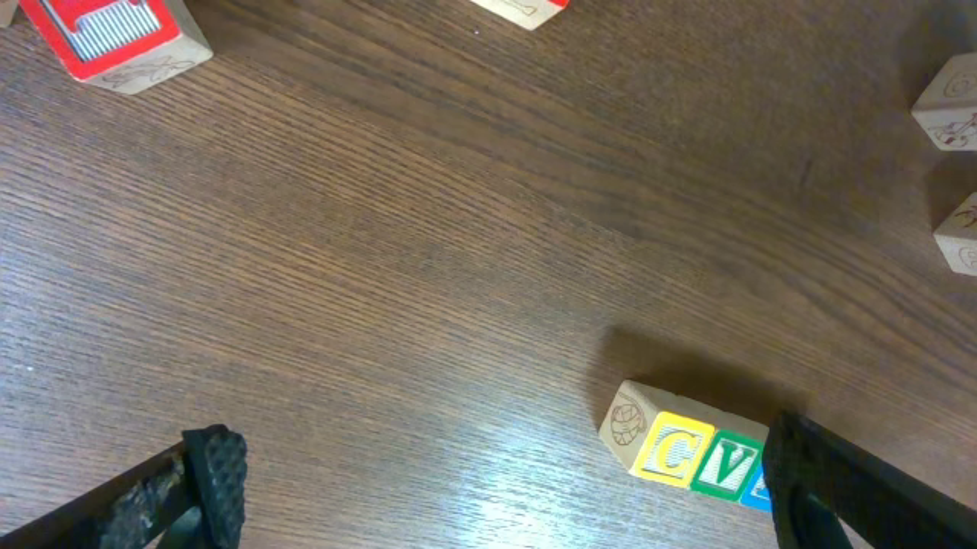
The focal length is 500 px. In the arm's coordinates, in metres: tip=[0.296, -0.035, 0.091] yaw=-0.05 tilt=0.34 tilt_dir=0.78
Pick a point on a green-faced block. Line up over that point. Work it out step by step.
Green-faced block: pixel (730, 462)
Where the gripper would land: (425, 307)
Error right in the image: about 0.126 m
Error up in the image: about -0.068 m
Image right, in the arm's axes = (cos(yaw), sin(yaw)) = (cos(-0.05), sin(-0.05)) = (0.999, -0.050)
Image up, in the arm's axes = (-sin(yaw), cos(yaw)) = (0.050, 0.999)
Move = error right * image right + error up * image up = 0.126 * (0.999, -0.050) + (-0.068) * (0.050, 0.999) = (0.122, -0.074) m
Goal = tip + move = (0.296, -0.035) + (0.122, -0.074) = (0.418, -0.109) m
Length of the move = sqrt(0.122^2 + (-0.074)^2) = 0.143 m
Lined up before moving (within 0.02 m)? 0.143 >= 0.02, so no
